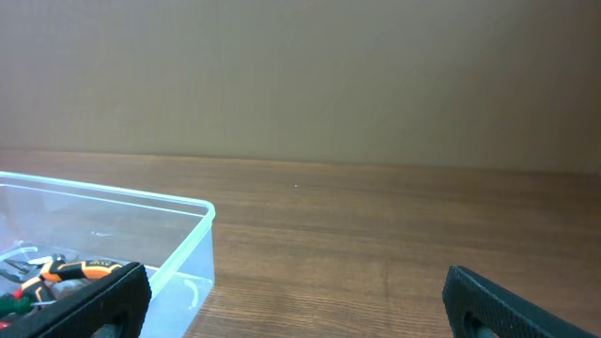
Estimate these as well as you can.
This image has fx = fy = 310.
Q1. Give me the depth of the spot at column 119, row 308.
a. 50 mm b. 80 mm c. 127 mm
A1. b

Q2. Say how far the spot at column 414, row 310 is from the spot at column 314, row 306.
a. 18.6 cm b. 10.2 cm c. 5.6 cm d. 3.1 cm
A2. b

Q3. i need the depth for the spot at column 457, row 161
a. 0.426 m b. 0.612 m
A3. b

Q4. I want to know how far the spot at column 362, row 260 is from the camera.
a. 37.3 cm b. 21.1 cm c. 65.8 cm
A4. a

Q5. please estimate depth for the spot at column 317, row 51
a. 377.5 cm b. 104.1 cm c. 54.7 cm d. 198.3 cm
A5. c

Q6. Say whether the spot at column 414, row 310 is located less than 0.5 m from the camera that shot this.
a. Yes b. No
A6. a

